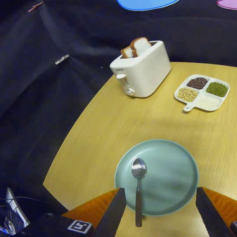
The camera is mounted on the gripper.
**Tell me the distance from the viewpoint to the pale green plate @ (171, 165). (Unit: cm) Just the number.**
30

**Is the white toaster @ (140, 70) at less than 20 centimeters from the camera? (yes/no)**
no

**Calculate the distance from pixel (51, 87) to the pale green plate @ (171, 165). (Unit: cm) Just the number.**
90

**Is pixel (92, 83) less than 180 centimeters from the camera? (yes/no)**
yes

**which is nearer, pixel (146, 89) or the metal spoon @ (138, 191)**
metal spoon @ (138, 191)

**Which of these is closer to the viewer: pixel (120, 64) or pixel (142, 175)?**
pixel (142, 175)

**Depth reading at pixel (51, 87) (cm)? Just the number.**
87

